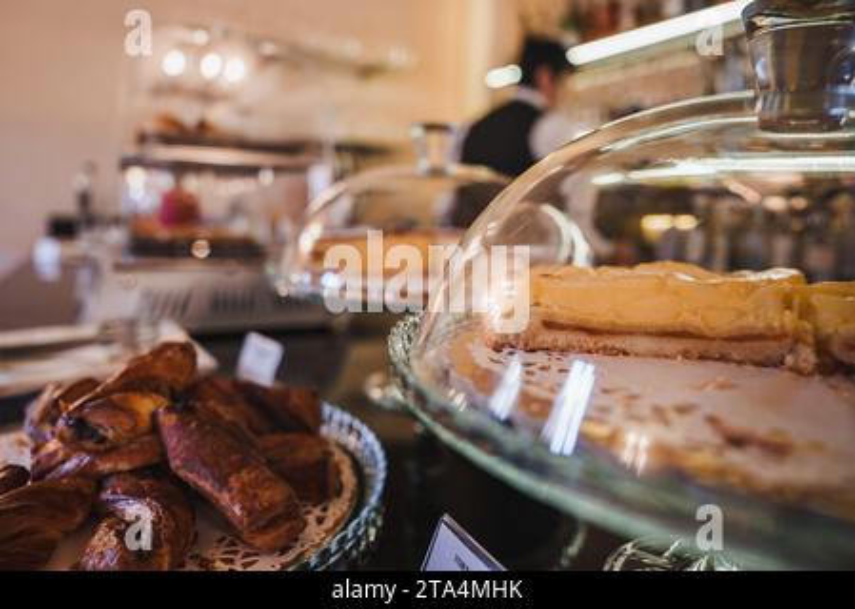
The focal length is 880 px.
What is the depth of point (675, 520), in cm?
39.4
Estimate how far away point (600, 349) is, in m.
0.509
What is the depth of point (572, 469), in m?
0.413
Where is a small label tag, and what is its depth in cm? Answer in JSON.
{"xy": [457, 550], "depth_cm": 49.5}
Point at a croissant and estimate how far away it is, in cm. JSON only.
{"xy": [231, 478], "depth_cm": 54.3}
